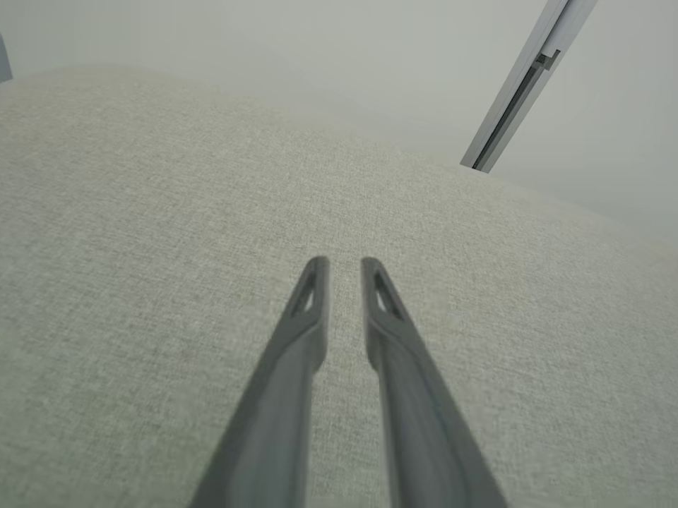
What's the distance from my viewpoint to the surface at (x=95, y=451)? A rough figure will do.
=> 0.12 meters
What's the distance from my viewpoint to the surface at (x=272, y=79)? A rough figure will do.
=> 0.66 meters
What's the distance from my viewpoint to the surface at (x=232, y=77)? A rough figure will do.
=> 0.67 meters
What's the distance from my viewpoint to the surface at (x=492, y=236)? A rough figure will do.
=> 0.28 meters
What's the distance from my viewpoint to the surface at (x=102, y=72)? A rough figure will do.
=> 0.36 meters
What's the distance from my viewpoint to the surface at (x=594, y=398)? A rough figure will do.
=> 0.19 meters
